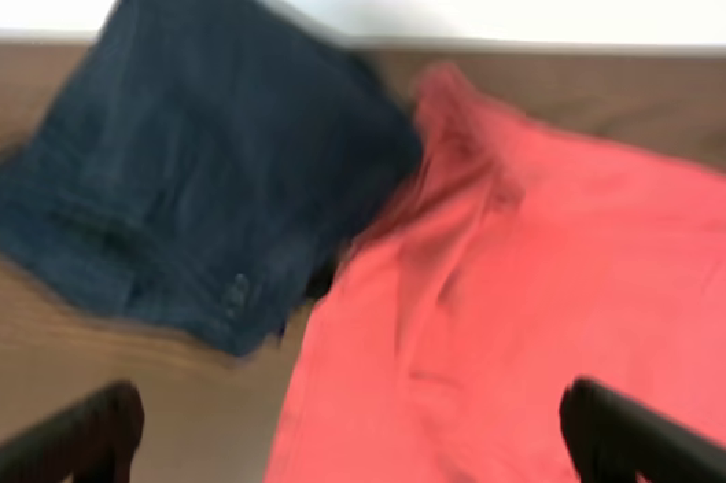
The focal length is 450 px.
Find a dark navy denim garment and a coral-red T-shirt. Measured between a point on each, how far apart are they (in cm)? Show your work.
Dark navy denim garment: pixel (185, 176), depth ≈ 33.0 cm
Coral-red T-shirt: pixel (570, 272), depth ≈ 39.4 cm
Gap in the image plane ≈ 32.5 cm
Depth gap = 39.4 − 33.0 = 6.4 cm
Straight-line distance = √(gap in the image plane² + depth gap²) = √(32.5² + 6.4²) = 33.1 cm
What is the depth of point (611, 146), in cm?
42.5
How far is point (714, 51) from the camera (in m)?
0.45
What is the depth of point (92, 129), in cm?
34.0
